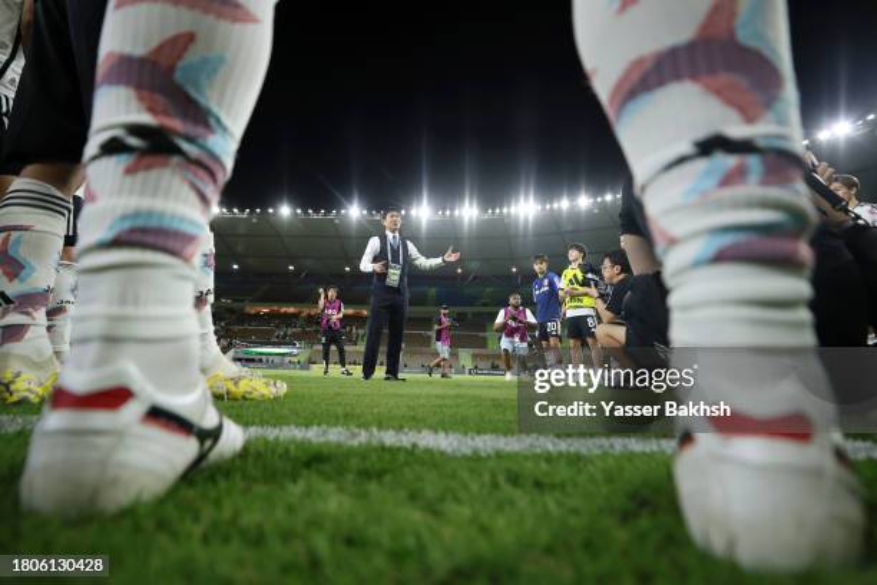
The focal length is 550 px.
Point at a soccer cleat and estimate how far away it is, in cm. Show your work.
Position in the image: (118, 442)
Edges: (26, 465), (232, 422)
Apparent span = sqrt((232 - 26)^2 + (465 - 422)^2) = 210 px
Real span: about 17.6 cm
Depth = focal length * real span / apparent span = 550 * 17.6 / 210 = 46.1 cm
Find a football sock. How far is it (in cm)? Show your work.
Position in the image: (205, 311)
Edges: (207, 232), (212, 373)
Apparent span = sqrt((212 - 207)^2 + (373 - 232)^2) = 141 px
Real span: about 29.1 cm
Depth = focal length * real span / apparent span = 550 * 29.1 / 141 = 113.5 cm
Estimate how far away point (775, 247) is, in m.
0.416
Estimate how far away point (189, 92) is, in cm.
51.5
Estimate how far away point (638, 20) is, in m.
0.472
